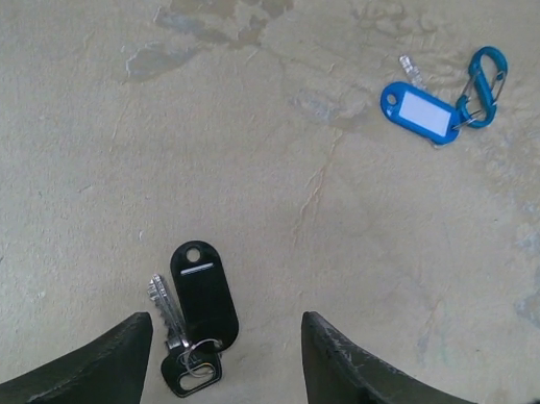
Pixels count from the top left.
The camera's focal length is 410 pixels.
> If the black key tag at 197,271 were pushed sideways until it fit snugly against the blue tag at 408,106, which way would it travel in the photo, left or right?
right
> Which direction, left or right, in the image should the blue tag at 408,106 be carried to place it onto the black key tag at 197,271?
left
